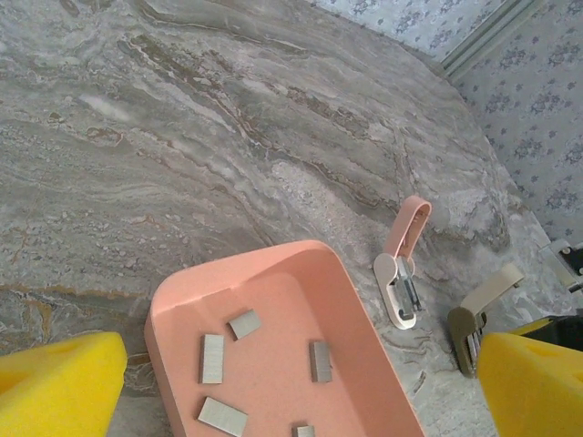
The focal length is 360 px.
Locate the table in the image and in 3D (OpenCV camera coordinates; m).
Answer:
(182, 137), at (-0.089, -0.064, 0.279)

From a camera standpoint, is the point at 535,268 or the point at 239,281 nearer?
the point at 239,281

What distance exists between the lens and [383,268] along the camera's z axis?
0.317 metres

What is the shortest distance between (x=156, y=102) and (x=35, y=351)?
0.242 meters

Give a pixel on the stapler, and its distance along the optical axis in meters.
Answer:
(401,273), 0.314 meters

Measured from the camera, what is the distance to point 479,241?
1.531 feet

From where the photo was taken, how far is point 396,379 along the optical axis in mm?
222

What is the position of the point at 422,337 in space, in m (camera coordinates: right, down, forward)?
(0.114, 0.107, 0.320)

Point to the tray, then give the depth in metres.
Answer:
(196,293), 0.217 metres

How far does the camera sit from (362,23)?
0.613 meters

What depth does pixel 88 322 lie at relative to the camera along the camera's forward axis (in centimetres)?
18.6

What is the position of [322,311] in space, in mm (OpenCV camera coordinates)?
(19, 68, 263)

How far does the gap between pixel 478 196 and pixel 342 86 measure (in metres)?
0.266

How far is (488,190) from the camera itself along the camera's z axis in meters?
0.566

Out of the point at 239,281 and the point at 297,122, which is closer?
the point at 239,281

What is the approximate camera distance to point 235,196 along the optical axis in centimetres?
28.0

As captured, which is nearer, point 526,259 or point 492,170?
point 526,259

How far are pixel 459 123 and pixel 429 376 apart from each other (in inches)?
19.39

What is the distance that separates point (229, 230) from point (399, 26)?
583 mm

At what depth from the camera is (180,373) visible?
19.6 centimetres
